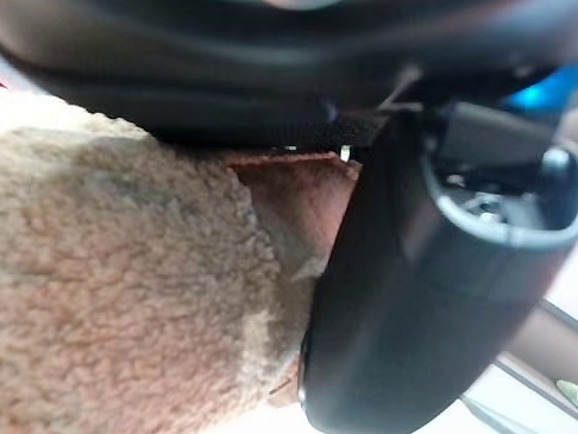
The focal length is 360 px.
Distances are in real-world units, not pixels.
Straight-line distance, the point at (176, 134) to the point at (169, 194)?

11 mm

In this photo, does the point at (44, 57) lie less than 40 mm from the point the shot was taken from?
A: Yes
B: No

B: No

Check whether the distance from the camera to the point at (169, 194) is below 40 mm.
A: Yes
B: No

B: No

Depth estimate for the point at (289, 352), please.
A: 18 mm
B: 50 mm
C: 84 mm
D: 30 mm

C: 84 mm

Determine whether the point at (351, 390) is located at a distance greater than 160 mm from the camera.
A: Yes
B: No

B: No

